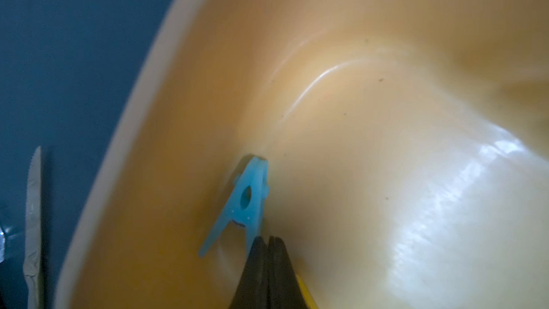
Q: Quick check: fingertips to the light blue clothespin at (243, 209), along the approach axis, how far, in millimetres?
A: 7mm
Q: Is the light blue clothespin at (243, 209) on the gripper's line, within 9mm?
A: No
Q: What lateral and vertical jog brings the TCP onto the line toward the knife at (33, 277), in millimetres?
A: 199mm left / 91mm down
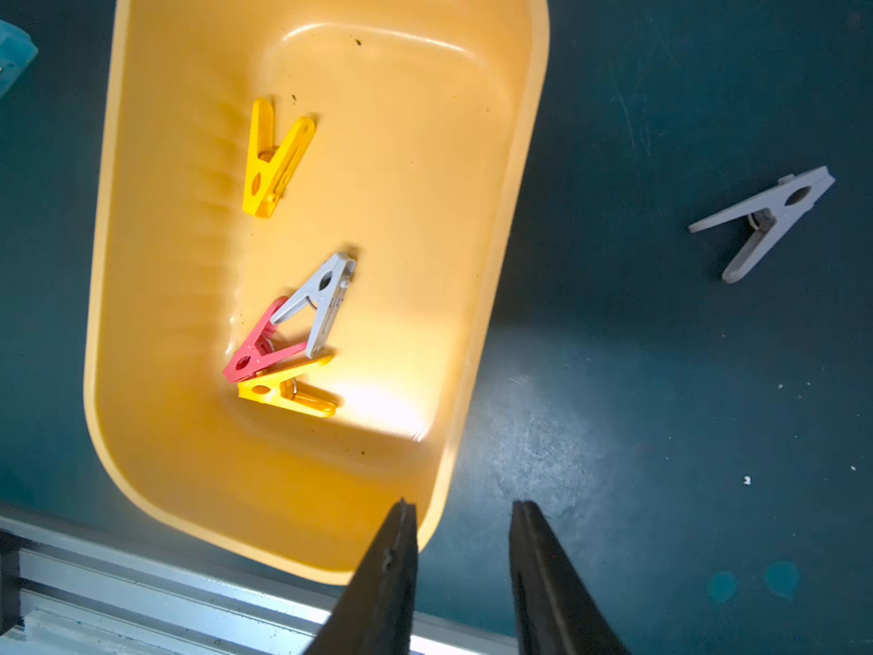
Q: Quick check: fingertips to the yellow clothespin at (270, 165), along the approach axis, how far, in millimetres?
A: 153mm
Q: What lateral and vertical jog brings the TCP onto the line toward the yellow clothespin at (270, 165), in millimetres?
A: 102mm left / 70mm up
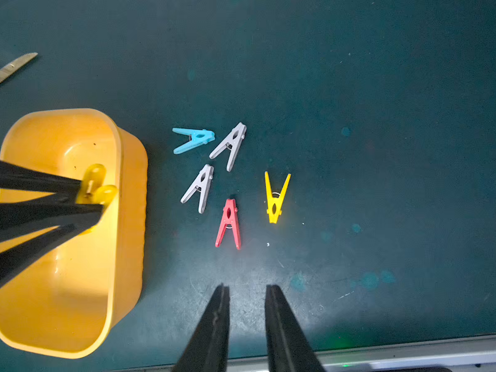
Q: Quick check: fingertips to the grey clothespin at (231, 142), along the approach axis, how far, in millimetres?
A: 196mm
Q: What lateral and vertical jog brings the TCP onto the line toward the blue clothespin at (202, 136), in millimetres?
A: 53mm left / 17mm up
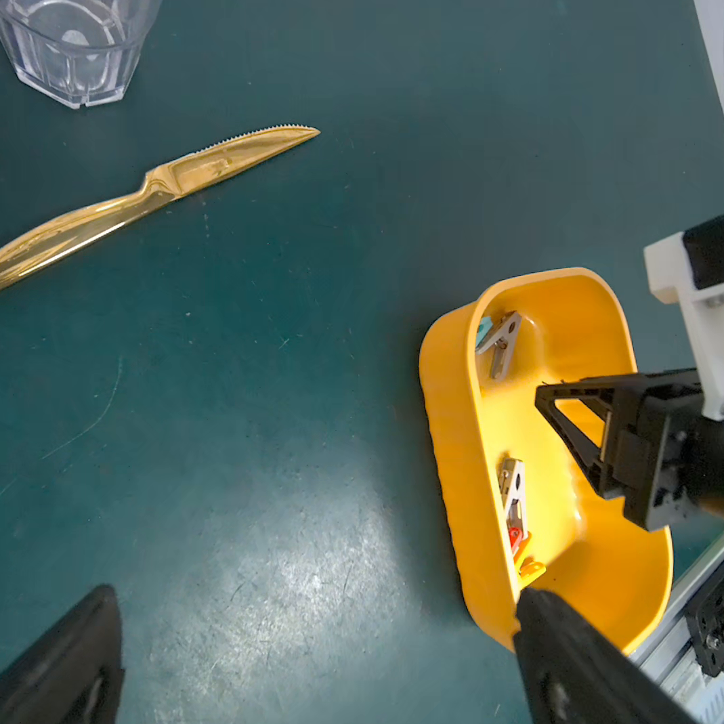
Q: Quick check: fingertips to the gold knife at (208, 166), along the approach axis, how far, in millimetres?
A: 226mm
Q: What lateral and vertical jog brings the TCP onto the line toward the gold knife at (208, 166), in millimetres?
A: 71mm left / 64mm up
